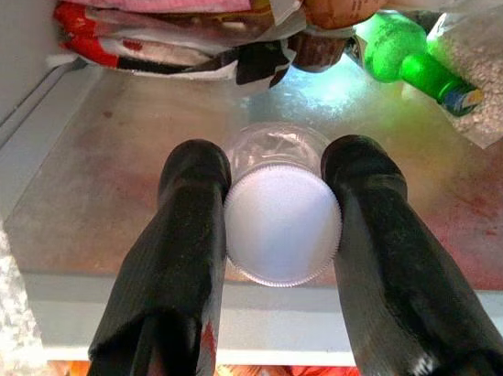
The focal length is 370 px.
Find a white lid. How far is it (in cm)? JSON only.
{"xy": [281, 224], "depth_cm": 8.4}
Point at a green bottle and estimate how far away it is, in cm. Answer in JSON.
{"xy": [408, 61], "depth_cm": 35.4}
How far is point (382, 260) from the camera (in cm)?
6.3
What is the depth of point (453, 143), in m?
0.31
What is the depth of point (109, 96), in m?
0.29
